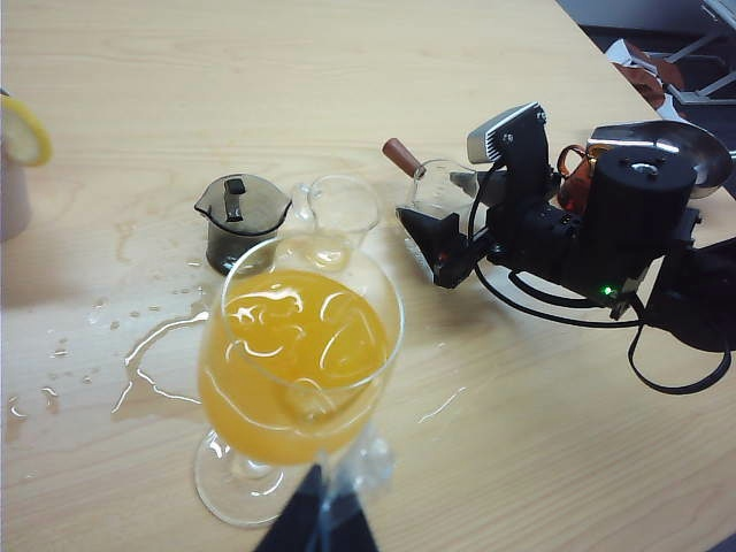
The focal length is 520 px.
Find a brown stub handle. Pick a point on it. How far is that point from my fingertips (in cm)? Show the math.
Where the fingertips would meet: at (326, 486), depth ≈ 9.5 cm
Brown stub handle: at (395, 150), depth ≈ 49.8 cm
Forward = object depth - fingertip depth = 49.8 - 9.5 = 40.3 cm
Right of the fingertips ≈ 2.6 cm
Down from the fingertips ≈ -16.0 cm
Total distance = sqrt(forward^2 + right^2 + down^2) = sqrt(40.3^2 + 2.6^2 + (-16.0)^2) = 43.4 cm
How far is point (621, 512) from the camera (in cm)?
39.4
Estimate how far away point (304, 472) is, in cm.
34.3
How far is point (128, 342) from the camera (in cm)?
35.9
